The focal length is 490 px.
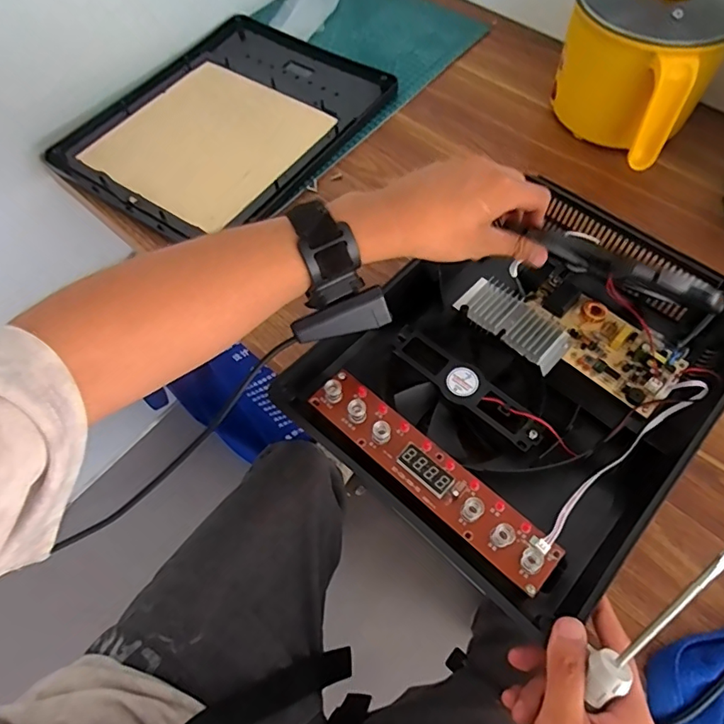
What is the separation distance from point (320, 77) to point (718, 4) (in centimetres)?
43.5

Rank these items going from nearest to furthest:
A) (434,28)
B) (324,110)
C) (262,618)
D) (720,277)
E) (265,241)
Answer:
(265,241) → (720,277) → (262,618) → (324,110) → (434,28)

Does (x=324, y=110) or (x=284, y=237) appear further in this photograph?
(x=324, y=110)

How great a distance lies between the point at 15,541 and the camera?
0.904ft

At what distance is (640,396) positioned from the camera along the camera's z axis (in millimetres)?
399

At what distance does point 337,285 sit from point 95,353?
0.504ft

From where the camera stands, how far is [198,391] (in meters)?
1.06

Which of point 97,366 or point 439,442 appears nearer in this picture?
point 97,366

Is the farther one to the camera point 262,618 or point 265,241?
point 262,618

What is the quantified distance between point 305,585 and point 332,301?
369mm

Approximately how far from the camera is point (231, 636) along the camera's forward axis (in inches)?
19.37

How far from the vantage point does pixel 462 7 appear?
0.72 m

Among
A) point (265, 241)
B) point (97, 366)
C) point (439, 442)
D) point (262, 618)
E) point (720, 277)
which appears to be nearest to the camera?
point (97, 366)

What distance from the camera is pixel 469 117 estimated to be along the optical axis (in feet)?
2.07

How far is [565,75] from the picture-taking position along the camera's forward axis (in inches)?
22.52

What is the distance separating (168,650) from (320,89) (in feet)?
2.20

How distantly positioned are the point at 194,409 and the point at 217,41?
67.1cm

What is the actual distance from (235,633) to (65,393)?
35.2 centimetres

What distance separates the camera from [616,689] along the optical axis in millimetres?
263

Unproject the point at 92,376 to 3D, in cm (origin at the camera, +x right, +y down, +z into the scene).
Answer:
(-14.8, 0.8, 27.7)

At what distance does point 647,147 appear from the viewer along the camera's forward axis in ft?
1.71

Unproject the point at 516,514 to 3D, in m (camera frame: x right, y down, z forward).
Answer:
(0.108, 0.107, 0.337)

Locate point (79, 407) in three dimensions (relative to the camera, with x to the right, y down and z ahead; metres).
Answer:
(-0.153, 0.025, 0.273)
